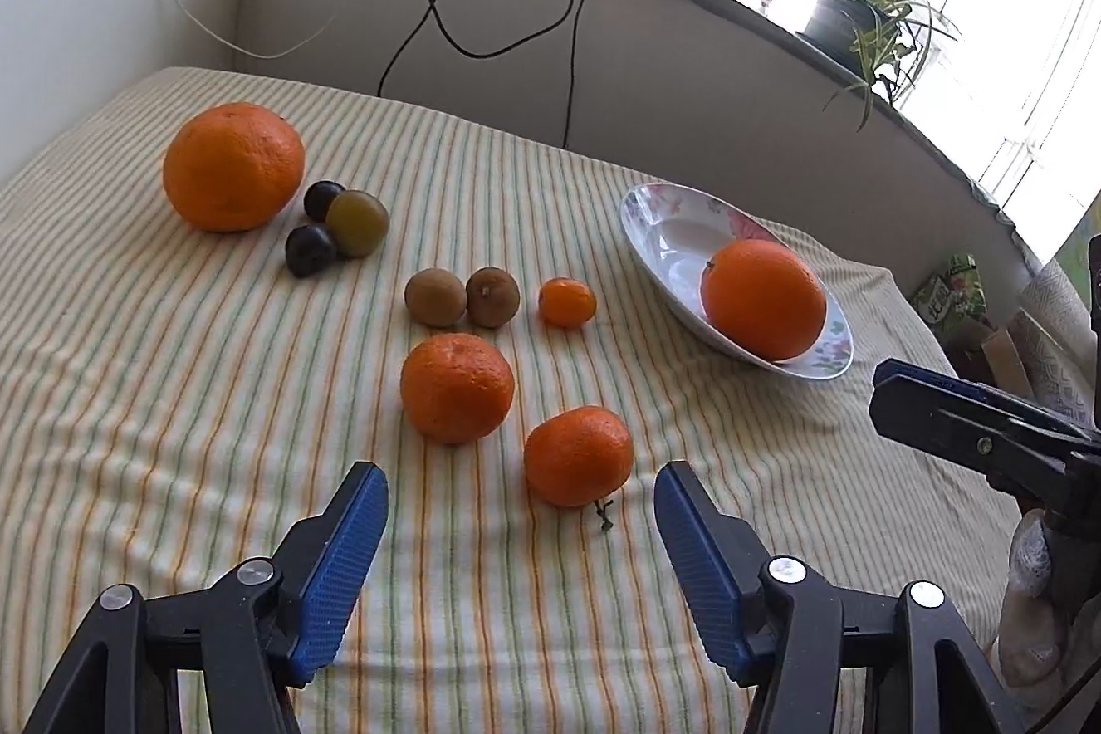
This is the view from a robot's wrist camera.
- Judging sizes from this photo as if everything were the same distance away, would you overestimate or underestimate the size of the potted plant relative to the large orange @ (234, 162)?
= underestimate
- The arm nudges the large orange @ (234, 162) directly toward the potted plant. In which image direction does the large orange @ (234, 162) move, left or right?
= right
- Scanning the photo from its right edge to its left, does the centre come before or after the potted plant?
= after
- Suppose both were swapped for identical balls at the same spots. Which ball would appear larger, the tiny mandarin @ (580, 454) or the potted plant?
= the tiny mandarin
- If the large orange @ (234, 162) were nudged away from the picture's centre line, which way would it travel, right or left?
= left
